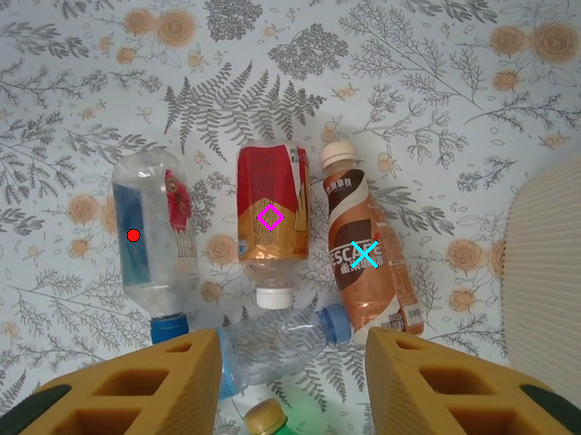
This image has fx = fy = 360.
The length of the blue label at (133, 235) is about 8.2 cm.
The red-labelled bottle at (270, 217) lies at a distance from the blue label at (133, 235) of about 11.7 cm.
